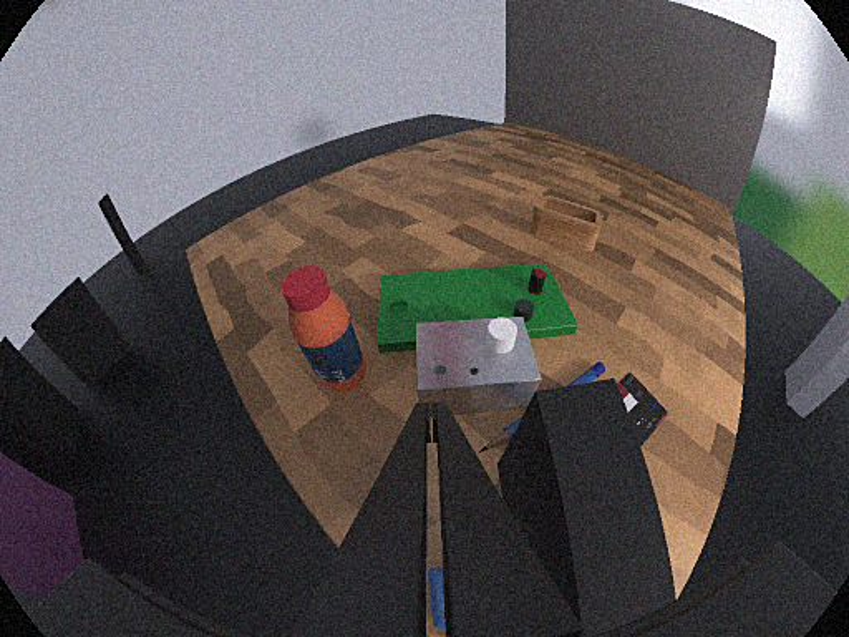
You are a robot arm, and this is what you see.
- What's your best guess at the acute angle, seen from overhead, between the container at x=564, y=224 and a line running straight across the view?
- 31 degrees
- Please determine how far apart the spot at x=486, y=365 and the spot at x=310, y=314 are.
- 5 in
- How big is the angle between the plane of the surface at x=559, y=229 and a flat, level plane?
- 90 degrees
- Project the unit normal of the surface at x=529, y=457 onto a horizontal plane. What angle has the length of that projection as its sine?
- 90 degrees
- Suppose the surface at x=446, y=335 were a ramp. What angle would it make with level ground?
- 0 degrees
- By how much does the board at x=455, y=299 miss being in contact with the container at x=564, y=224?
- 3 in
